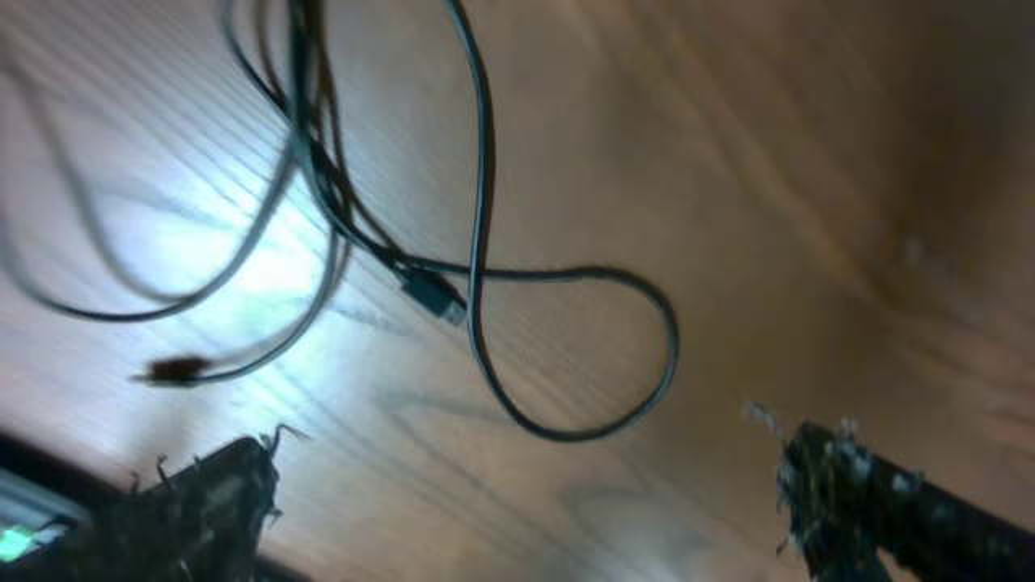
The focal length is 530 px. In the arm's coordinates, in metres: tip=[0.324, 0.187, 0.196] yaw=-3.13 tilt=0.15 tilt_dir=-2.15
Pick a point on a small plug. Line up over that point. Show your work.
Small plug: at (429, 290)
Going straight down, the gripper lands at: (483, 243)
Gap right in the image ≈ -0.030 m
Gap up in the image ≈ -0.026 m
Image right, in the arm's axes = (cos(yaw), sin(yaw)) = (cos(-3.13), sin(-3.13)) = (-1.000, -0.012)
Image up, in the arm's axes = (-sin(yaw), cos(yaw)) = (0.012, -1.000)
Move = gap right × image right + gap up × image up = -0.030 × (-1.000, -0.012) + (-0.026) × (0.012, -1.000) = (0.030, 0.026) m
Target = tip + move = (0.324, 0.187) + (0.030, 0.026) = (0.354, 0.213) m
Length of the move = √(0.030² + 0.026²) = 0.040 m
Lined up before moving (within 0.02 m)? 0.040 ≥ 0.02, so no
